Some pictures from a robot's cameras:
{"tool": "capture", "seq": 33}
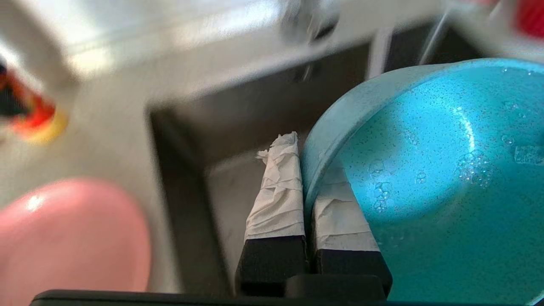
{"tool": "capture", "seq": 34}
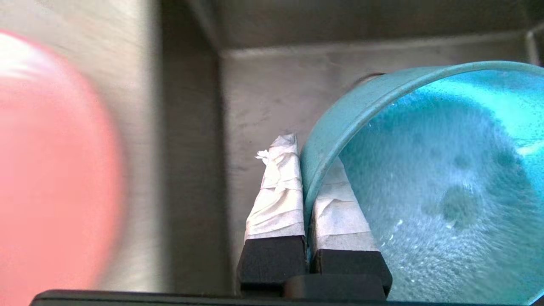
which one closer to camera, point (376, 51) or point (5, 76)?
point (5, 76)
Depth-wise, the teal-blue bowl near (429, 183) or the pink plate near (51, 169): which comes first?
teal-blue bowl
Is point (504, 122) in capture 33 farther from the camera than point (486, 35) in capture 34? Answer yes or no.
No.
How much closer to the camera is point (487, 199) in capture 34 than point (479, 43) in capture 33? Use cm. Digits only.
27.6
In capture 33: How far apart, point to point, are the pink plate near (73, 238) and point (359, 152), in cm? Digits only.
31.4
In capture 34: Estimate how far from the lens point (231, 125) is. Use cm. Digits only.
41.5
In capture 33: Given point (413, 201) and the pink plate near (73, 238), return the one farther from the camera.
pink plate near (73, 238)
